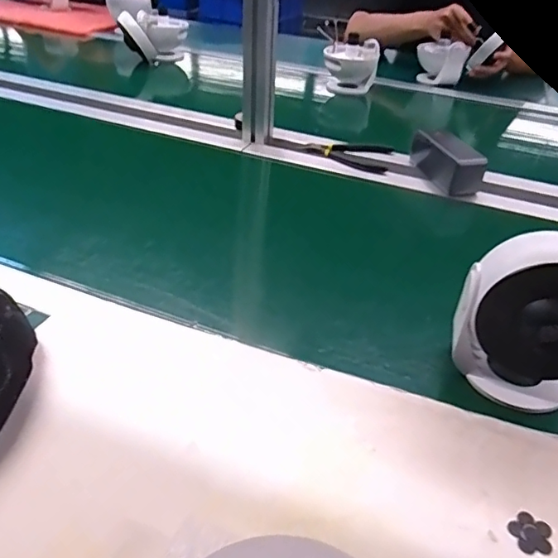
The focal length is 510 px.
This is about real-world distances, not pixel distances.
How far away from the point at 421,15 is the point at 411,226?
799 mm

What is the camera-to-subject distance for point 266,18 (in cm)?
74.9

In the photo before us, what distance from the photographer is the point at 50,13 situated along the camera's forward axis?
1647 mm

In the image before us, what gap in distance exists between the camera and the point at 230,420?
391mm

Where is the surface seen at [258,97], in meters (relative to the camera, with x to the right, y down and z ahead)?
(-0.033, -0.292, 0.821)

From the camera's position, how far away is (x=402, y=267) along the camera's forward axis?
0.792m

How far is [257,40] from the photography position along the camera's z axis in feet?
2.517

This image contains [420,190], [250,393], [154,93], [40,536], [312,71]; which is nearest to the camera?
[40,536]

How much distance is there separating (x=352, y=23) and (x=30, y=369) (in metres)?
1.311

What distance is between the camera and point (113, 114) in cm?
94.9

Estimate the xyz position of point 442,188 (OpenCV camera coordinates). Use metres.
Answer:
(0.241, -0.134, 0.753)

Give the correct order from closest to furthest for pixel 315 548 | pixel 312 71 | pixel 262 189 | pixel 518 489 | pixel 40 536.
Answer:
pixel 315 548 → pixel 40 536 → pixel 518 489 → pixel 262 189 → pixel 312 71

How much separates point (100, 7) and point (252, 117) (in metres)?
1.220

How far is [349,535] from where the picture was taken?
323mm

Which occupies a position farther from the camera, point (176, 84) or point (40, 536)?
point (176, 84)

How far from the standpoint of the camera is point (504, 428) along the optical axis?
0.393m

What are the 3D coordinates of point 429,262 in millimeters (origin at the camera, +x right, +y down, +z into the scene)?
(229, -25, 777)

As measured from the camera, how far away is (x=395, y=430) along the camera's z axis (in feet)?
1.278

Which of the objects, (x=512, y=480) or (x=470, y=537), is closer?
(x=470, y=537)

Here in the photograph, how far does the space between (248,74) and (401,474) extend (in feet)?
2.122

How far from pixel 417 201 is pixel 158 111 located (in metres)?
0.526

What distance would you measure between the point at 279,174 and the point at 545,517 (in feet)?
2.074

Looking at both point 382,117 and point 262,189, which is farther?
point 382,117
